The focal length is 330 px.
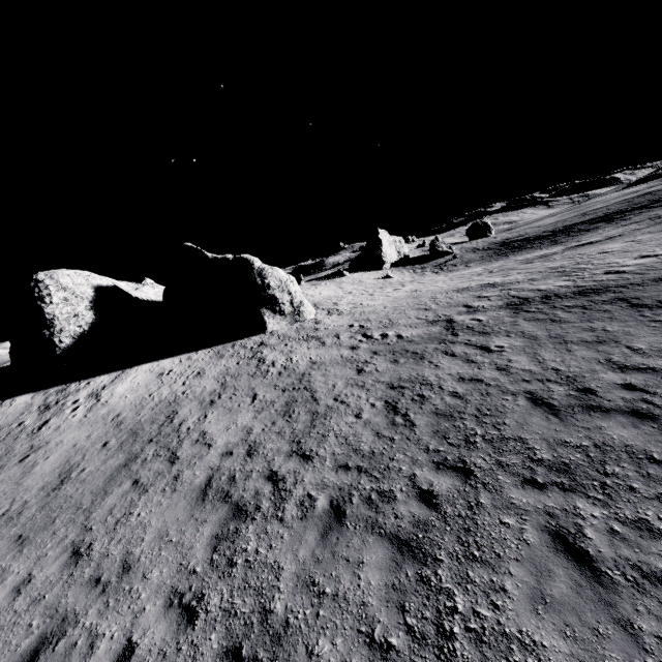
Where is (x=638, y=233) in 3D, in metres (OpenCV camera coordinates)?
(24.72, -7.85, 26.59)

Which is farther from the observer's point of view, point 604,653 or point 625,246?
point 625,246

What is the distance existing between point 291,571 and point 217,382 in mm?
11945

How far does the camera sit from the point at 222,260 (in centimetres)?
2369

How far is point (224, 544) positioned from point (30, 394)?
19926mm

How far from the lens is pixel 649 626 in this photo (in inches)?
156

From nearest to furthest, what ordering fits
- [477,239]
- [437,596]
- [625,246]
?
[437,596] → [625,246] → [477,239]

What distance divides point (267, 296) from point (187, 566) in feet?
60.9

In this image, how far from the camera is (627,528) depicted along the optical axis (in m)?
5.08

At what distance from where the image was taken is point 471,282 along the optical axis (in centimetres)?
2669

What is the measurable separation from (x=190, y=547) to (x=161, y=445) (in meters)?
5.66

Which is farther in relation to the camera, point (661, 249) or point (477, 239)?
point (477, 239)

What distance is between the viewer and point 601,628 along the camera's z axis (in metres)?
4.08

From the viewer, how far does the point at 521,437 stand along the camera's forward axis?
7586 mm

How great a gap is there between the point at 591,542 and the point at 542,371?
227 inches

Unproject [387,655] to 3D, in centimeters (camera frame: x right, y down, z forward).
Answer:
(76, 436, 445)

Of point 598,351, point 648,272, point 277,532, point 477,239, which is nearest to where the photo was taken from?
point 277,532

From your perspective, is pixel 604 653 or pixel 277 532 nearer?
pixel 604 653

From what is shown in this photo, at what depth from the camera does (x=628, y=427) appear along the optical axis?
6906 millimetres

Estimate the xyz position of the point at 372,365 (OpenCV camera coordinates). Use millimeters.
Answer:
(1792, 1482, 14156)

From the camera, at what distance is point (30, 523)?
948cm

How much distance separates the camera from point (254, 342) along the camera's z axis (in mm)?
22078

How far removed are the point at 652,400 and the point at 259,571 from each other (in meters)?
9.12
